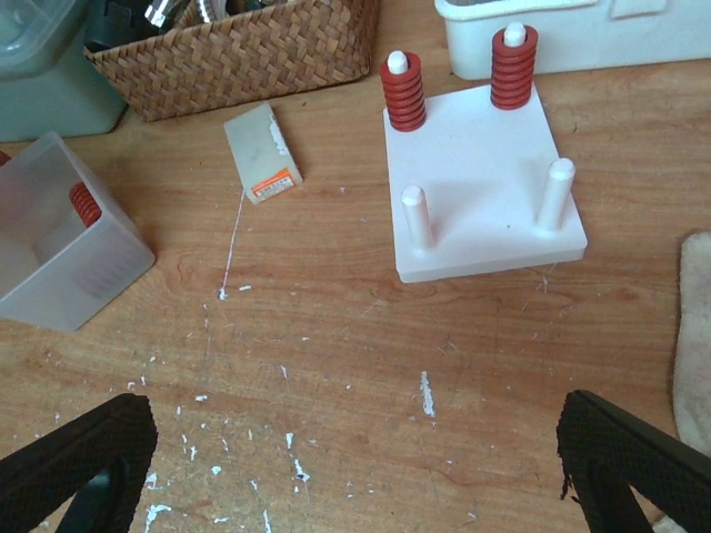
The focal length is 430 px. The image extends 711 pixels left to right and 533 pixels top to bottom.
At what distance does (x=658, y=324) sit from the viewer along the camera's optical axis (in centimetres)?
24.7

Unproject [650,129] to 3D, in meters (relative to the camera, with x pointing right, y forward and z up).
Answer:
(0.215, 0.308, 0.097)

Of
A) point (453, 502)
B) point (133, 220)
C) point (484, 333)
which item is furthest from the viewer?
point (133, 220)

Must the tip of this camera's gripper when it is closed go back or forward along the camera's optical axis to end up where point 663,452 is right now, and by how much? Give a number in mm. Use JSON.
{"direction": "back", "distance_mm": 31}

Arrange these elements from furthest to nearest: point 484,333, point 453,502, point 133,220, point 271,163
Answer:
point 133,220 → point 271,163 → point 484,333 → point 453,502

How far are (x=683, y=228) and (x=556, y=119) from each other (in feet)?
0.397

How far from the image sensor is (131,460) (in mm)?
87

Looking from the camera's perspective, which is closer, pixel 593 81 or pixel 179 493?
pixel 179 493

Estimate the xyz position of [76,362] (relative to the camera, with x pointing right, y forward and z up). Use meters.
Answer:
(-0.220, 0.341, -0.078)

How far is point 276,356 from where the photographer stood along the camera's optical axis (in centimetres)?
29.9

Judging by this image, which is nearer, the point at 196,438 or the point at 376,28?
the point at 196,438

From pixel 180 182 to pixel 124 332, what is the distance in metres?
0.149

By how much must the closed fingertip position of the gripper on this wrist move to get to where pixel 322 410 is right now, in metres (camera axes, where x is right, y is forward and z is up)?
(-0.019, 0.178, -0.060)

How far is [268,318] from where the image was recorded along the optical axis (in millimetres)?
315

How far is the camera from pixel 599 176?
30.1 cm

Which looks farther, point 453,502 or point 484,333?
point 484,333

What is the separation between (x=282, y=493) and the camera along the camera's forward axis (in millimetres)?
256

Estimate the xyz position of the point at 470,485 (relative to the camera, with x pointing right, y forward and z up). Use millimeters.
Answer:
(65, 234, -121)

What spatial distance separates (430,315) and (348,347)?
58mm

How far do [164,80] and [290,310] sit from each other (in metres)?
0.264

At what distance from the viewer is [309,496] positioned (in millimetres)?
252

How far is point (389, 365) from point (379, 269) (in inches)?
2.78

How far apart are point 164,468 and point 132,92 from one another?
34.9 cm

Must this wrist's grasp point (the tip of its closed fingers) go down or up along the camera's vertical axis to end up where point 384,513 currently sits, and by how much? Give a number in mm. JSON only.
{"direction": "down", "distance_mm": 106}

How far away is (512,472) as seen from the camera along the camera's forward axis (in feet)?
0.760

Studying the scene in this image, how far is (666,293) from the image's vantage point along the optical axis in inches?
10.01

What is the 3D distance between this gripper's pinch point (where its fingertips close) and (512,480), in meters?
0.180
